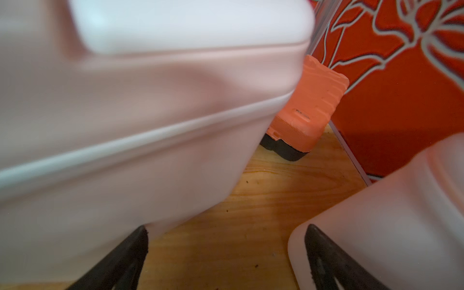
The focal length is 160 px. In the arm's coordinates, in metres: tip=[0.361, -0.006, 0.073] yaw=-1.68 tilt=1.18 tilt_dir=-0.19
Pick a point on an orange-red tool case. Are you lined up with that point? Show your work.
Orange-red tool case: at (308, 105)
Where the gripper would land, going straight down: (214, 252)
Gap right in the image ~ 0.102 m
Gap up in the image ~ 0.141 m
Image right, in the arm's axes = (cos(yaw), sin(yaw)) = (cos(-1.68), sin(-1.68)) = (-0.109, -0.994)
Image up, in the arm's axes = (-sin(yaw), cos(yaw)) = (0.994, -0.109)
Move = gap right * image right + gap up * image up = 0.102 * (-0.109, -0.994) + 0.141 * (0.994, -0.109) = (0.129, -0.117) m
Goal = tip + move = (0.361, -0.006) + (0.129, -0.117) = (0.490, -0.123) m
Distance to move = sqrt(0.129**2 + (-0.117)**2) = 0.174 m
Lined up (within 0.02 m)? 0.174 >= 0.02, so no
